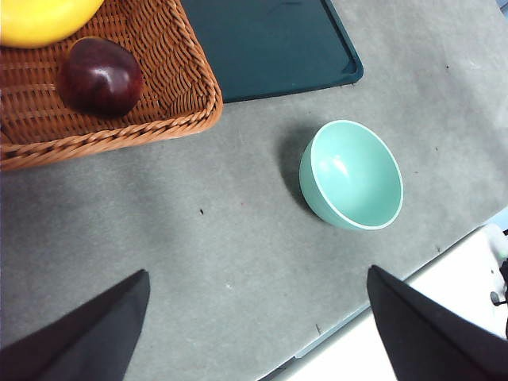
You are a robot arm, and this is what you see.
how far forward along the tool axis is the wicker basket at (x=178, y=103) relative to the finger tips
In inches, please.
9 inches
How far is the wicker basket laterally from where the fingertips are (inches)?
left by 3 inches
In the end effector's frame, what is the left/right and up/down move toward the plum (inches)?
left by 5 inches / up by 2 inches
Tell me how much farther the gripper must advance to line up with the plum. In inches, please.
7 inches
